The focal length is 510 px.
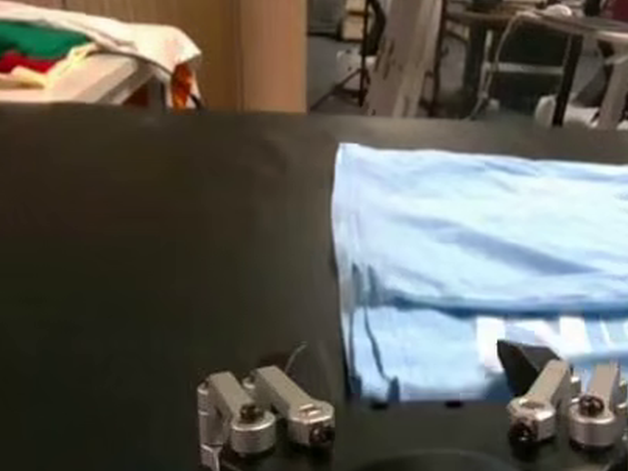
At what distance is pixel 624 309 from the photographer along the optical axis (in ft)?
0.87

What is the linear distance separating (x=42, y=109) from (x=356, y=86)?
3380mm

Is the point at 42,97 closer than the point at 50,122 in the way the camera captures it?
No

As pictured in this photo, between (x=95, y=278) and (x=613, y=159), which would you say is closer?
(x=95, y=278)

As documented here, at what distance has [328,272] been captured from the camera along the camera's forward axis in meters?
0.31

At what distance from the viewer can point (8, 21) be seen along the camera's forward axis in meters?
0.74

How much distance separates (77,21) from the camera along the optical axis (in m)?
0.86

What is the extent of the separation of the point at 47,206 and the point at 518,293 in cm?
31.6

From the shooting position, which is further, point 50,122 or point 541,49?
point 541,49

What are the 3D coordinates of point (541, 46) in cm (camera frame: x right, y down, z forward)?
(162.6, -135.6, 345.2)

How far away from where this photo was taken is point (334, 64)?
4481 millimetres

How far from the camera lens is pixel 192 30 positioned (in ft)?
5.68

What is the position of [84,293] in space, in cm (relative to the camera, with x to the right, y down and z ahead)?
(-12.0, 3.1, 29.1)

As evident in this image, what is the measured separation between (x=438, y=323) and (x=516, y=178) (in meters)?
0.22

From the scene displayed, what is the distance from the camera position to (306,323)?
0.882ft

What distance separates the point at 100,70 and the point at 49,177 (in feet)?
1.21

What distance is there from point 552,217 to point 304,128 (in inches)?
10.48

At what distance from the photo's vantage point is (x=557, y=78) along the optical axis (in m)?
3.51

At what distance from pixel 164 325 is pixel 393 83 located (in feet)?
8.20

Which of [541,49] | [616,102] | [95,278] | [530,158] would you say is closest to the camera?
[95,278]

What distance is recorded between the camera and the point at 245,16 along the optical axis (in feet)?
5.61

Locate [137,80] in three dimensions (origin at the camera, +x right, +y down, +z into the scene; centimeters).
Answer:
(-27.7, -24.8, 86.2)

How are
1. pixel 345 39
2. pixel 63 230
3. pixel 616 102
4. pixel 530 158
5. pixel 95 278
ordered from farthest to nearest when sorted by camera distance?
pixel 345 39 → pixel 616 102 → pixel 530 158 → pixel 63 230 → pixel 95 278
